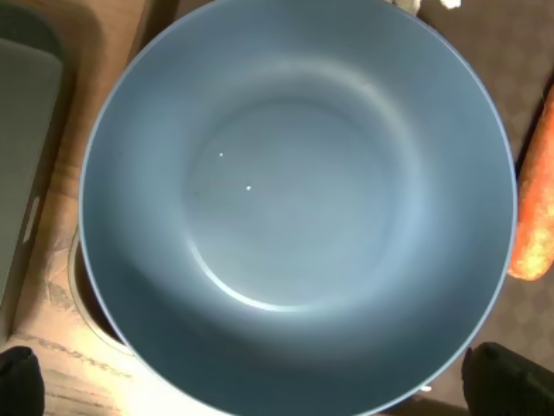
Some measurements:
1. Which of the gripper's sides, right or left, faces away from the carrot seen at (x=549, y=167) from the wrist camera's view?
left
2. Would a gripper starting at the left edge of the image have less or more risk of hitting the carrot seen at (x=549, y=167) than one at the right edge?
less
